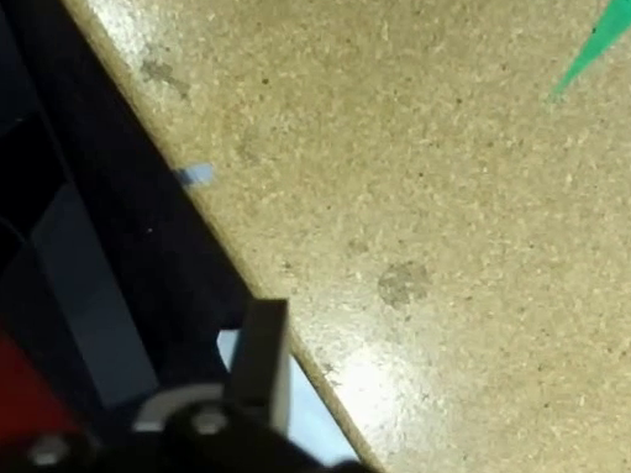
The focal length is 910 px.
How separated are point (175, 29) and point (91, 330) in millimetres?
670

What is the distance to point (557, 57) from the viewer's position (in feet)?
1.095

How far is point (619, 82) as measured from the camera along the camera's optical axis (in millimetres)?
339

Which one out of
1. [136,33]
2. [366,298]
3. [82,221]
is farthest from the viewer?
[82,221]

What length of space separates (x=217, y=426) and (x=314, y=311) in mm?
234

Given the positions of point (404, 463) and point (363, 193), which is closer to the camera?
point (363, 193)

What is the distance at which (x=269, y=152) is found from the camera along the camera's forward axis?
330 mm

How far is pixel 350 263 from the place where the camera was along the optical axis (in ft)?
1.134

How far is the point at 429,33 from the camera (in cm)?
32.6

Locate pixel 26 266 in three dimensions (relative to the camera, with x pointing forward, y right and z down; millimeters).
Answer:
(939, -291, 30)

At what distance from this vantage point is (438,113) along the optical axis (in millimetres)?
334

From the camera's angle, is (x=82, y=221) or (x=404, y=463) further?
(x=82, y=221)

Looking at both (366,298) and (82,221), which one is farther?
(82,221)

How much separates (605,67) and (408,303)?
0.387ft

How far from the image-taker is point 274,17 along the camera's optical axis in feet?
1.044

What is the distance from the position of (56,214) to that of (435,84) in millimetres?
653

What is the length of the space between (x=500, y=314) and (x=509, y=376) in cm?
2.8

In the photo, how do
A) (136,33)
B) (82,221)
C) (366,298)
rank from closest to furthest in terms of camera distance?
(136,33) → (366,298) → (82,221)

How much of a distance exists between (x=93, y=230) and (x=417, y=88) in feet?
2.130

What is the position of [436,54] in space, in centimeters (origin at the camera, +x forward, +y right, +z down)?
(32.8, 4.4, -6.6)

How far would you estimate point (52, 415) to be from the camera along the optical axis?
991 millimetres

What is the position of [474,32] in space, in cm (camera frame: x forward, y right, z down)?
(32.8, 5.9, -7.5)

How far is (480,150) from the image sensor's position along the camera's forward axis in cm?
34.0
